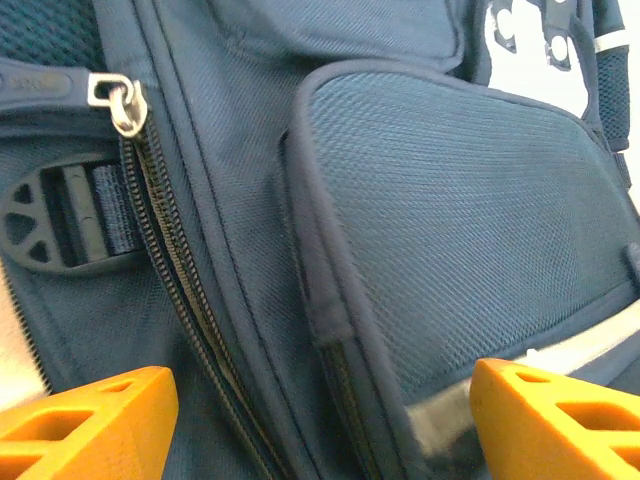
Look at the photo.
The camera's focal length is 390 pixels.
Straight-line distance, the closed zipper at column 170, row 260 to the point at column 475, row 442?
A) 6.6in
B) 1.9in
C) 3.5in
C)
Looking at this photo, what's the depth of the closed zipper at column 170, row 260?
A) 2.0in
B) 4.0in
B)
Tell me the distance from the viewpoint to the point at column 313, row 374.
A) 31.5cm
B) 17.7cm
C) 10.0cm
C)
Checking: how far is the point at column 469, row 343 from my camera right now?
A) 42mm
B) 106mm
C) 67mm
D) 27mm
B)
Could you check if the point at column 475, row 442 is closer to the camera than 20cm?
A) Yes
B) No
A)
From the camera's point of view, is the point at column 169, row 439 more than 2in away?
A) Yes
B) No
A)
